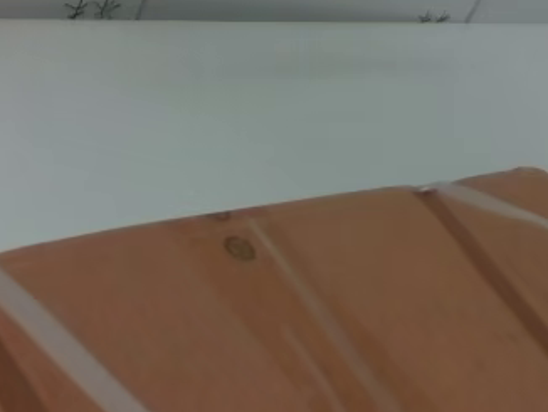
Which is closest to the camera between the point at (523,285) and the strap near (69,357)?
the strap near (69,357)

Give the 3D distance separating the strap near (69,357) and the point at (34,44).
25.1 centimetres

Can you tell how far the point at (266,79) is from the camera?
62.8 centimetres

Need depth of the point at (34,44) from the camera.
55.8 centimetres

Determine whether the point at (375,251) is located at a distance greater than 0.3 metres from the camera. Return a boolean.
true

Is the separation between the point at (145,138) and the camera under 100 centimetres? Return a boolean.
true

